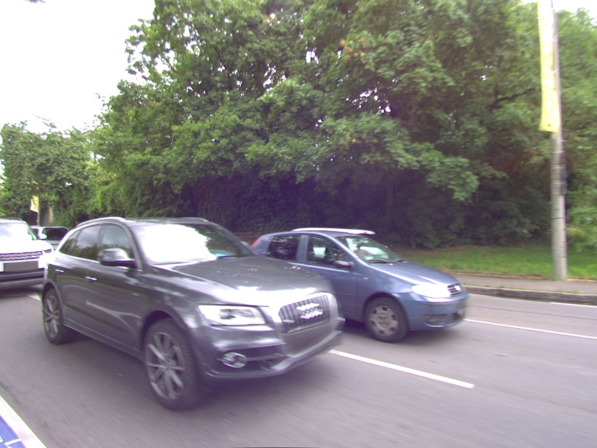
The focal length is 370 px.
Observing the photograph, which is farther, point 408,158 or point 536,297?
point 408,158

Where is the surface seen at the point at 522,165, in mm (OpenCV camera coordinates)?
(9533, -2406, 16422)

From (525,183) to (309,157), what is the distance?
469 inches

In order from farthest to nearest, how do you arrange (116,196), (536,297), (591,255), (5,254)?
(116,196)
(591,255)
(536,297)
(5,254)

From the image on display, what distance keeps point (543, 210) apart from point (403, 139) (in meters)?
9.83

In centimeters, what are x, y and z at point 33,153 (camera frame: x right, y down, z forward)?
(-2554, -663, 3447)

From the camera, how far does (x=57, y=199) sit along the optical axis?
40522mm

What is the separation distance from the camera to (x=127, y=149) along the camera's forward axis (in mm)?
21348

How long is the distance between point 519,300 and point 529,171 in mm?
11269

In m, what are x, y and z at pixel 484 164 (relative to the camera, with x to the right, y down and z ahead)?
(6.47, -2.02, 13.39)

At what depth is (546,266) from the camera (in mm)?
11604

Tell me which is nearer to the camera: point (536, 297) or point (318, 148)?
point (536, 297)

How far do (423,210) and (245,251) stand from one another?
15.2 metres

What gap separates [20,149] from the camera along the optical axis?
32.7 meters

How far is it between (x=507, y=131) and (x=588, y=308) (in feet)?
38.3

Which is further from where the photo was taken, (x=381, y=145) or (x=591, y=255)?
(x=591, y=255)

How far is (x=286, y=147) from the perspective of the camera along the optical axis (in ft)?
44.8

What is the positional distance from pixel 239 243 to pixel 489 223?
16.3m

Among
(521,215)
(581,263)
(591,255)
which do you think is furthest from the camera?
(521,215)

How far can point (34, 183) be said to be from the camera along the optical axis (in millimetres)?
36455

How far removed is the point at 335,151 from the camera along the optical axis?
12.3 m

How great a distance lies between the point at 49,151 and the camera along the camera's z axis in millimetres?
34681

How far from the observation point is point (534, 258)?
12975mm
